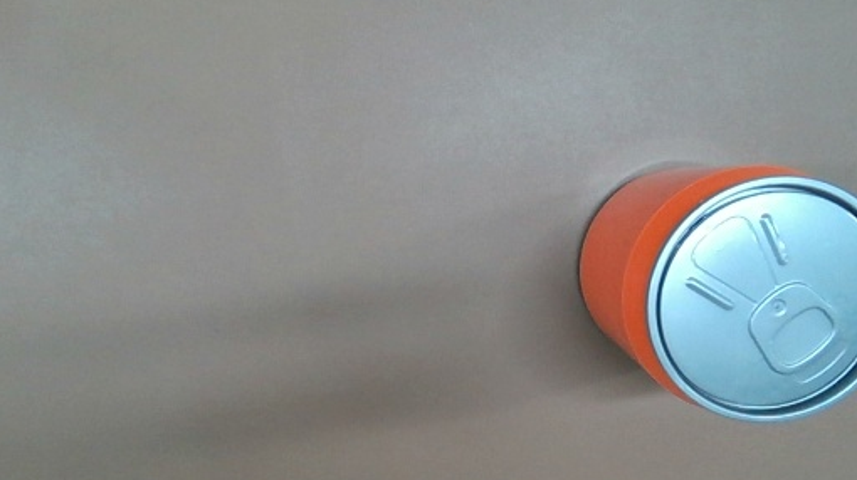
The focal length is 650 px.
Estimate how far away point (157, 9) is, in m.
0.590
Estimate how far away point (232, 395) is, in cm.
66.4
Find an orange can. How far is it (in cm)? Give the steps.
Location: (748, 281)
Edge pixels: (741, 166), (741, 418)
Size in pixels = 418 - 166 = 252 px
True size ≈ 16.8 cm
Depth = focal length · true size / size in pixels = 650 · 16.8 / 252 = 43.3 cm
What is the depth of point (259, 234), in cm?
62.9
